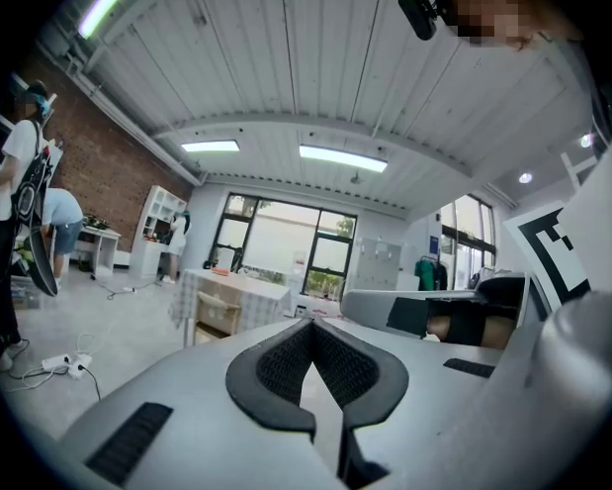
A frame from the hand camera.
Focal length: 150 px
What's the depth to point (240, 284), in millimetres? about 1104 mm
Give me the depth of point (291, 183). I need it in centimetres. about 349.1 cm
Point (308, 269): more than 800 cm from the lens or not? no
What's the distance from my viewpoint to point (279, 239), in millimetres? about 3670 mm
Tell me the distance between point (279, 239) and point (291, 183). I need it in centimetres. about 139.7 cm
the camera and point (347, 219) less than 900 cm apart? yes
